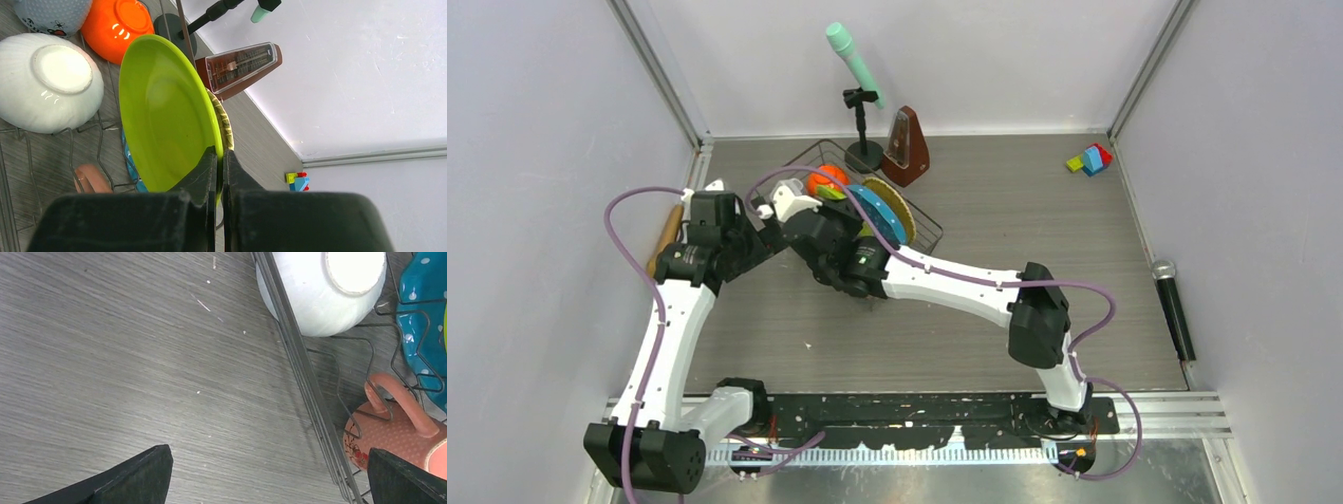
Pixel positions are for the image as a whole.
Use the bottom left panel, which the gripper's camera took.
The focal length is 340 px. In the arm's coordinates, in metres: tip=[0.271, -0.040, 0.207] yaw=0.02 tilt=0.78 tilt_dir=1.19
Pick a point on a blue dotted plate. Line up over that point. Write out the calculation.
Blue dotted plate: at (432, 283)
Where the gripper would land: (197, 401)
Error right in the picture ≈ 0.218 m
Error up in the picture ≈ 0.114 m
Picture right, in the arm's axes = (cos(yaw), sin(yaw)) = (cos(0.02), sin(0.02)) = (1.000, 0.020)
Picture up, in the arm's axes = (-sin(yaw), cos(yaw)) = (-0.020, 1.000)
Move = error right × picture right + error up × picture up = 0.218 × (1.000, 0.020) + 0.114 × (-0.020, 1.000) = (0.216, 0.118) m
Target = tip + move = (0.271, -0.040) + (0.216, 0.118) = (0.487, 0.078) m
Length of the move = √(0.216² + 0.118²) = 0.246 m
Lined up already (within 0.02 m)? 0.246 ≥ 0.02, so no
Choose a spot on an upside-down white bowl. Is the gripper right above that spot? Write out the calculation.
Upside-down white bowl: at (326, 275)
Where the gripper would land: (197, 401)
Error right in the picture ≈ 0.085 m
Error up in the picture ≈ 0.103 m
Picture right, in the arm's axes = (cos(yaw), sin(yaw)) = (cos(0.02), sin(0.02)) = (1.000, 0.020)
Picture up, in the arm's axes = (-sin(yaw), cos(yaw)) = (-0.020, 1.000)
Move = error right × picture right + error up × picture up = 0.085 × (1.000, 0.020) + 0.103 × (-0.020, 1.000) = (0.083, 0.105) m
Target = tip + move = (0.271, -0.040) + (0.083, 0.105) = (0.354, 0.065) m
Length of the move = √(0.083² + 0.105²) = 0.134 m
Lined up (within 0.02 m)? 0.134 ≥ 0.02, so no
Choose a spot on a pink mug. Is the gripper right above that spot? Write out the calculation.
Pink mug: at (403, 435)
Where the gripper would land: (197, 401)
Error right in the picture ≈ 0.161 m
Error up in the picture ≈ -0.025 m
Picture right, in the arm's axes = (cos(yaw), sin(yaw)) = (cos(0.02), sin(0.02)) = (1.000, 0.020)
Picture up, in the arm's axes = (-sin(yaw), cos(yaw)) = (-0.020, 1.000)
Move = error right × picture right + error up × picture up = 0.161 × (1.000, 0.020) + (-0.025) × (-0.020, 1.000) = (0.162, -0.022) m
Target = tip + move = (0.271, -0.040) + (0.162, -0.022) = (0.433, -0.062) m
Length of the move = √(0.162² + (-0.022)²) = 0.163 m
Lined up (within 0.02 m)? 0.163 ≥ 0.02, so no
